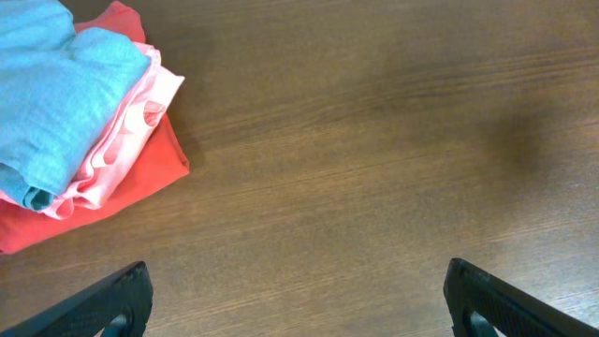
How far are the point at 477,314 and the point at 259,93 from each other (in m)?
0.324

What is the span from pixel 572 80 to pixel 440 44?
0.163 m

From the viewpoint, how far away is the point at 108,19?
0.363 meters

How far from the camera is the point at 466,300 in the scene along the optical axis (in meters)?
0.084

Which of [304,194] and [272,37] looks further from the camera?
[272,37]

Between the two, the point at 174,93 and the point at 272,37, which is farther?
the point at 272,37

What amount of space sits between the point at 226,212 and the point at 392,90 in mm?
238

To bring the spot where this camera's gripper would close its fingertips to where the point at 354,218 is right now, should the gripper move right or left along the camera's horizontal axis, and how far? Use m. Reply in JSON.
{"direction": "right", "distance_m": 0.057}

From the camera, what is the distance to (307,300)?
29.0cm

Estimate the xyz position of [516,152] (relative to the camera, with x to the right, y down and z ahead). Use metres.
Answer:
(0.242, -0.019, 0.338)

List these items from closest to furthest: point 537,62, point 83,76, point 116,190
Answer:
point 83,76, point 116,190, point 537,62

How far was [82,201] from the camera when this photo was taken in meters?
0.257

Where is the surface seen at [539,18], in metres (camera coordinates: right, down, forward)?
(0.317, -0.200, 0.398)

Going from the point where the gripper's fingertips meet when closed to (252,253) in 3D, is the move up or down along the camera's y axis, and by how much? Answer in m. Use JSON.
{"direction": "down", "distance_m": 0.050}

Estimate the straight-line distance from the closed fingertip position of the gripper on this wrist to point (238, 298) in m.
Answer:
0.223

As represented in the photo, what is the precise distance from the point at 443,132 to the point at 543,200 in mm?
125

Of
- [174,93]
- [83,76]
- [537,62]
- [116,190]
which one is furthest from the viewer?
[537,62]

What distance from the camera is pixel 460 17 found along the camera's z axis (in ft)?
1.310

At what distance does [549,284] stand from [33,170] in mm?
464

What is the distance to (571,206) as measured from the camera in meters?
0.319

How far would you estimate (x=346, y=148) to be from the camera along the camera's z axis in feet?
1.113

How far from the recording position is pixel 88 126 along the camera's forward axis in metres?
0.247

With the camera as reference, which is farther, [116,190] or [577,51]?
[577,51]

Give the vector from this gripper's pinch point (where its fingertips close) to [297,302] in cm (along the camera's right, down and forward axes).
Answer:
(-0.2, 9.4, 19.4)

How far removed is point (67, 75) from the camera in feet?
0.800

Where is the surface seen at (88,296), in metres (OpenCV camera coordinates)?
(-0.049, 0.030, 0.070)

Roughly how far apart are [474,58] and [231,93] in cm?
30.4
